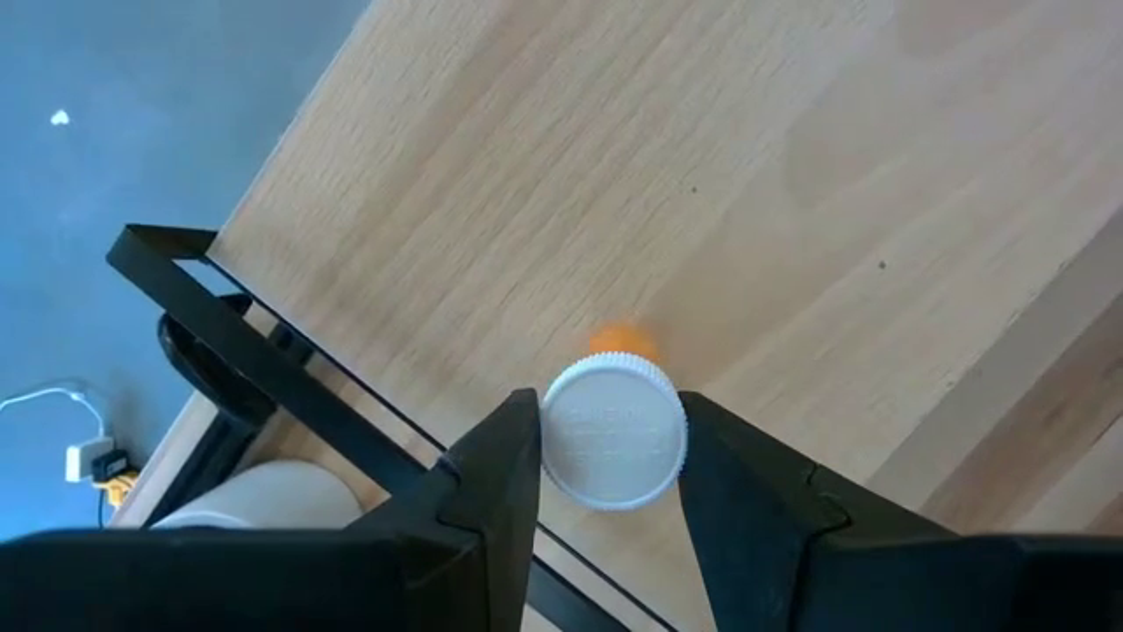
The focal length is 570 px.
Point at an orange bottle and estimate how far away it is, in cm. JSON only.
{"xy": [613, 422], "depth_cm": 9.3}
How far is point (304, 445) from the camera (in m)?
0.336
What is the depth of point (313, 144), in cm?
16.5
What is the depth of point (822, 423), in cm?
16.1
